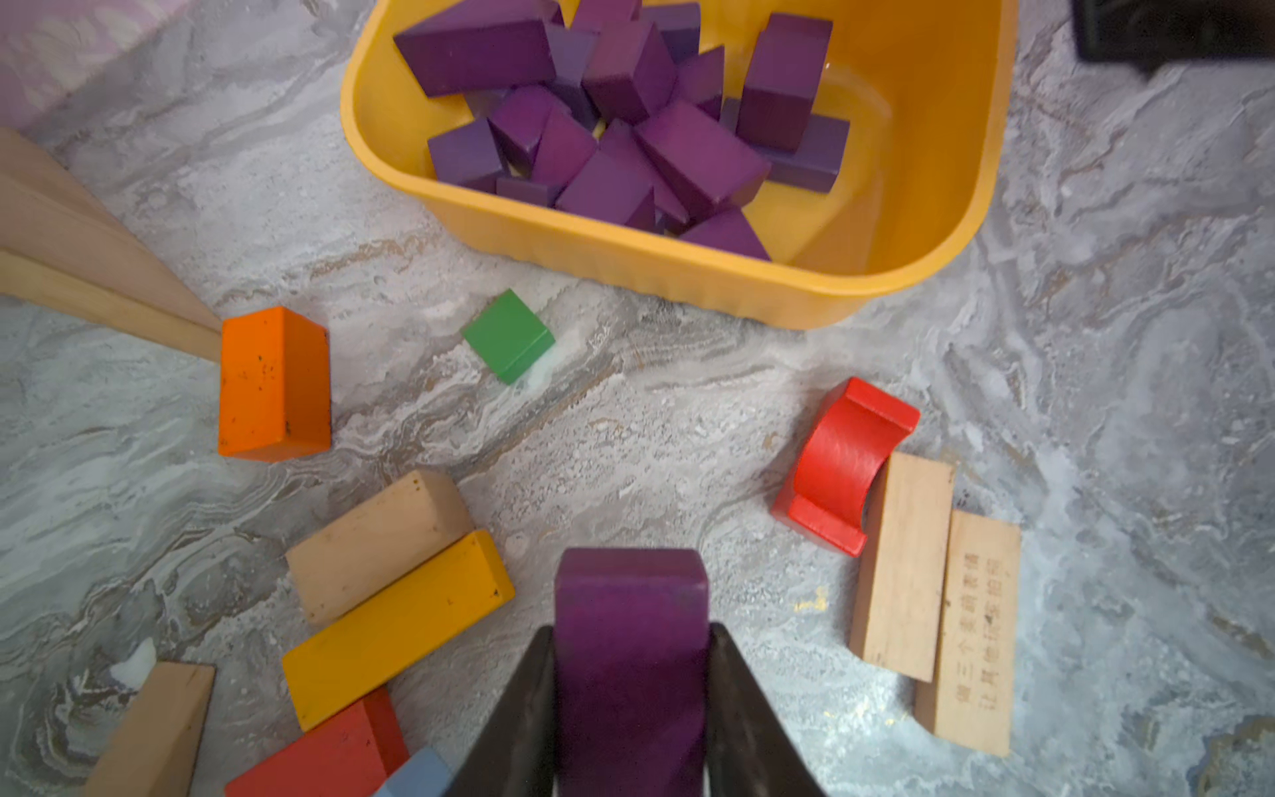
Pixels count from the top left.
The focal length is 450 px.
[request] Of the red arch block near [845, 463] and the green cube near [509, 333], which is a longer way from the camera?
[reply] the green cube
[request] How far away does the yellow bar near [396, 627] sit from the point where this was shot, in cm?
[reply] about 17.9 cm
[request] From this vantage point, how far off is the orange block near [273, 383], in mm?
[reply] about 192 mm
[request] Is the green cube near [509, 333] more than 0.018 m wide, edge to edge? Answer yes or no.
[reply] yes
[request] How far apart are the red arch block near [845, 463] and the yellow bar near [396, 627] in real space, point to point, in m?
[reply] about 0.188 m
